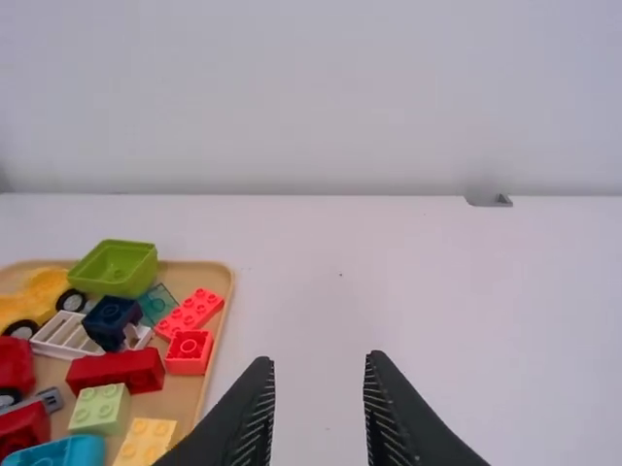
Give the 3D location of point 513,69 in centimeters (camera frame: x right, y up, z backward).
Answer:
(25.5, 22.0, -49.3)

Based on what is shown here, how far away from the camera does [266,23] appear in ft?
1.53

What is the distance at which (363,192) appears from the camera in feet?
1.96

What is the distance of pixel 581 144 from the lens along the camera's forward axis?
1.809ft

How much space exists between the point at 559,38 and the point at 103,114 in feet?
2.01

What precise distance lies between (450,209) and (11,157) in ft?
2.14

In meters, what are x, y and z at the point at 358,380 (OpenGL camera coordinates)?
(0.033, -0.122, -0.322)

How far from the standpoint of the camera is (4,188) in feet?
1.94

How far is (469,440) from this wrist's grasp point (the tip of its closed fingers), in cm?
24.8

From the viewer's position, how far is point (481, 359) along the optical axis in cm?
33.8

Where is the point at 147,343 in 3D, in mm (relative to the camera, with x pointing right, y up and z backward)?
(-157, -97, -345)

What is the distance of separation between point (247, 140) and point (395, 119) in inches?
8.39

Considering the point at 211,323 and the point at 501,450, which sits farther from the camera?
the point at 211,323

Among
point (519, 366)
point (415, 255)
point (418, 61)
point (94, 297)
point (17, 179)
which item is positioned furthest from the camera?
point (17, 179)

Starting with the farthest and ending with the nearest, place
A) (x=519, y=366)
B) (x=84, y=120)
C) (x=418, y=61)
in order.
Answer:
(x=84, y=120)
(x=418, y=61)
(x=519, y=366)

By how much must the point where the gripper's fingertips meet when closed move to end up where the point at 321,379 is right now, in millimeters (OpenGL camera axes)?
(1, -87, -227)

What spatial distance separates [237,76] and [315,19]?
12.2 cm

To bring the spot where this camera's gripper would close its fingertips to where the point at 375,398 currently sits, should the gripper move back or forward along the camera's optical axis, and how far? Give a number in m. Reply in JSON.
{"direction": "back", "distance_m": 0.017}

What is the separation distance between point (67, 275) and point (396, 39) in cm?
45.6

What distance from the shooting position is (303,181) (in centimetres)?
58.6

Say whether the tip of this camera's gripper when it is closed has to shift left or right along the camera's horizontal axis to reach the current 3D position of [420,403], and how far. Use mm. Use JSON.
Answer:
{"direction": "right", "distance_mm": 18}

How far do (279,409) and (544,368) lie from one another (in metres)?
0.23

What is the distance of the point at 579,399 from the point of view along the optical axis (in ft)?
1.01

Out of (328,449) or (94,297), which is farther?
(94,297)

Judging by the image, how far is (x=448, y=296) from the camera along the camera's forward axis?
40.1cm

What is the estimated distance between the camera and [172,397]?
0.30 m

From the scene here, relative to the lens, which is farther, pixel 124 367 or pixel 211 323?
pixel 211 323
